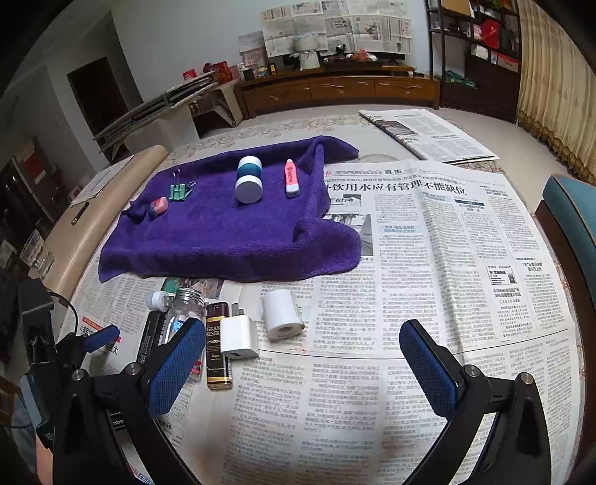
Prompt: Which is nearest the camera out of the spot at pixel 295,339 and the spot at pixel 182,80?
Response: spot at pixel 295,339

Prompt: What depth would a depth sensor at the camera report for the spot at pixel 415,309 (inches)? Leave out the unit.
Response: 6.9

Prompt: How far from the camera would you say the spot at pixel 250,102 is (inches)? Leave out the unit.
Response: 68.7

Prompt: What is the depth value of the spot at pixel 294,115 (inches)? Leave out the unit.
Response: 67.4

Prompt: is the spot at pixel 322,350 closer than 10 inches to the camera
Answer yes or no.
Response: Yes

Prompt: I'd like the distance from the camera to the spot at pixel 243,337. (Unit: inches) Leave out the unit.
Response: 6.4

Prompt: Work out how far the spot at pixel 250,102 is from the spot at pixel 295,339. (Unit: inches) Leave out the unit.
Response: 86.7

